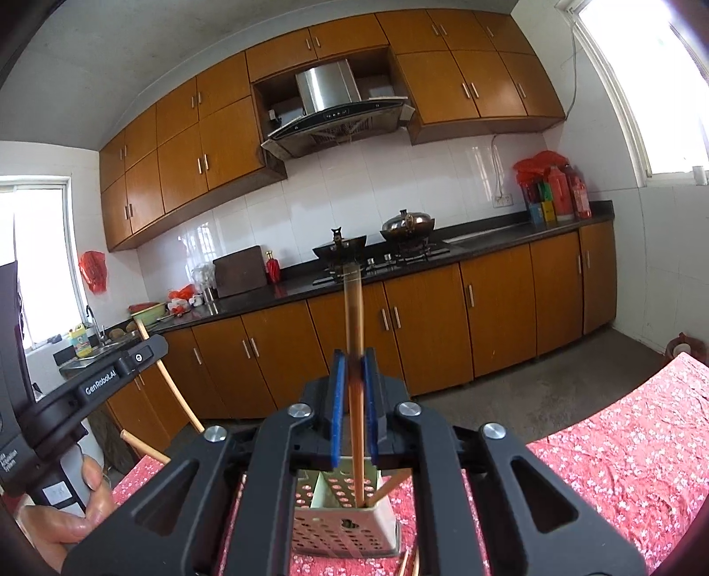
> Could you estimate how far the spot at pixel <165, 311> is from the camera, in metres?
1.85
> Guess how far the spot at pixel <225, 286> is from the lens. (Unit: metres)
1.81
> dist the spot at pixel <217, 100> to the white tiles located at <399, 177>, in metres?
1.31
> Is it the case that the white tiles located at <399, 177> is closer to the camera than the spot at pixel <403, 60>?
no
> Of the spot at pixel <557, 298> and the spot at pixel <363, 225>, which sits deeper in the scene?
spot at pixel <363, 225>
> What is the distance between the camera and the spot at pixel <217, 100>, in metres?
1.28
